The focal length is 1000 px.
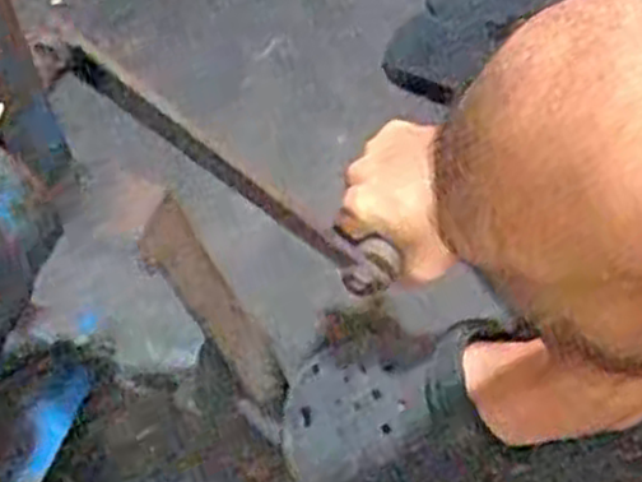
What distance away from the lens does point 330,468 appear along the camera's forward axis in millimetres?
652

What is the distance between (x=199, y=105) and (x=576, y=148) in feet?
2.40

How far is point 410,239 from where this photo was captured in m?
0.60

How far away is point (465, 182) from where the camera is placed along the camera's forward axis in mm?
348

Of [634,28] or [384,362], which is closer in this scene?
[634,28]

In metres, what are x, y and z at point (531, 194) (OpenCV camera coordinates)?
(0.067, -0.015, 0.317)

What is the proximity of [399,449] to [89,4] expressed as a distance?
673 mm

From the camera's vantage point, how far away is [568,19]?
31.1 centimetres

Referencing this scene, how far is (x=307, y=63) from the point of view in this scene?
102.4 centimetres

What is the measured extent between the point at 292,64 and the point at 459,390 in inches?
18.00

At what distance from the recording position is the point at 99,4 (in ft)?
3.62

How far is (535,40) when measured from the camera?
1.032 feet

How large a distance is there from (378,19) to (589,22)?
762mm

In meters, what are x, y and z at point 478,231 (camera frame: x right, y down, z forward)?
(0.056, -0.003, 0.356)

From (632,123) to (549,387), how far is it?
386mm

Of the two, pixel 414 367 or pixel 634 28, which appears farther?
pixel 414 367

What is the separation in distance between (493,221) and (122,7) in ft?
2.76

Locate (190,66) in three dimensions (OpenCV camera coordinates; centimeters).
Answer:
(-13.0, -17.3, 98.8)

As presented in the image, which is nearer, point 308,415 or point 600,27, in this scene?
point 600,27

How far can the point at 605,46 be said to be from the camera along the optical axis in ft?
0.98

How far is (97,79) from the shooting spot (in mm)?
556
